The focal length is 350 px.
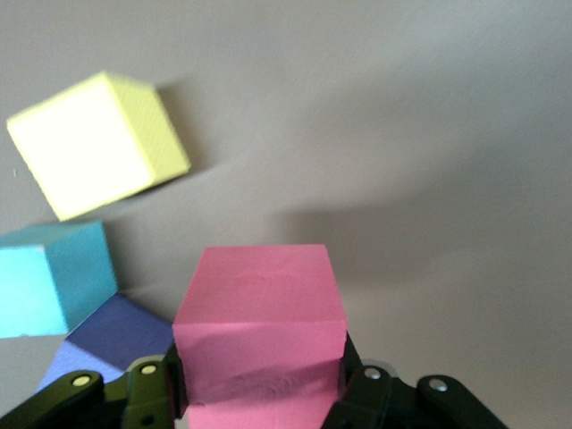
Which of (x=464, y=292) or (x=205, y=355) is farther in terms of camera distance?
(x=464, y=292)

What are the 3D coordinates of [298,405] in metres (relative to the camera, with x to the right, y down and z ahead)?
(0.004, 0.070, 0.129)

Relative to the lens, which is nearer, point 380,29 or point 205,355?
point 205,355

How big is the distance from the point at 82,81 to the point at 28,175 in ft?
0.267

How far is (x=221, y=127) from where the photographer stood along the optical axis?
23.5 cm

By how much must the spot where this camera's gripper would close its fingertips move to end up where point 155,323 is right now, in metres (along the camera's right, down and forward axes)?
(-0.092, 0.019, 0.102)

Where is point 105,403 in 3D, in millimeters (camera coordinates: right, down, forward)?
(-55, 56, 103)

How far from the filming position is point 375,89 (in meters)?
0.224

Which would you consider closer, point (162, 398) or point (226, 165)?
point (162, 398)

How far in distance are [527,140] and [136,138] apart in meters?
0.243

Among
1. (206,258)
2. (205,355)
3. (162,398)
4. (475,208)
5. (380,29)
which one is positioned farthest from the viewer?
(475,208)

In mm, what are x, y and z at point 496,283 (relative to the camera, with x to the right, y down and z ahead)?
(153, 48, 253)

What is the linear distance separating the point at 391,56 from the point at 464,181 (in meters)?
0.097

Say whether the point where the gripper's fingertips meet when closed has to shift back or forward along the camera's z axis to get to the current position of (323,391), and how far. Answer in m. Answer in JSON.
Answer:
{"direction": "back", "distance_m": 0.038}

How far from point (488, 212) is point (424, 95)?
0.093 meters

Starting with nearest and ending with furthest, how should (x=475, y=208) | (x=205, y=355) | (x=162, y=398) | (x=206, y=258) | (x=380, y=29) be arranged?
(x=162, y=398)
(x=205, y=355)
(x=206, y=258)
(x=380, y=29)
(x=475, y=208)

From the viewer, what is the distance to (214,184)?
0.803 ft

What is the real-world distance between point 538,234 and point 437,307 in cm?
8.7

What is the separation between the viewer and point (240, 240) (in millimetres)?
254

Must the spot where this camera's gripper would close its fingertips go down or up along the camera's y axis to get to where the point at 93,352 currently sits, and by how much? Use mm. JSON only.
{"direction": "down", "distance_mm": 23}

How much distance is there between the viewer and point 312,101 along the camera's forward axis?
22.7 cm

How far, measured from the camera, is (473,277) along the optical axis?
0.829 ft

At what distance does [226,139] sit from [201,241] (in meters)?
0.077

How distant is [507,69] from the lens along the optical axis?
0.217 metres

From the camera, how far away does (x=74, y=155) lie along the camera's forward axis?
0.184m

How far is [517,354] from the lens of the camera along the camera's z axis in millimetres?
267

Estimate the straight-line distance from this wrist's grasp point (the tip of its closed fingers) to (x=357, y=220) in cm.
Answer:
11.8
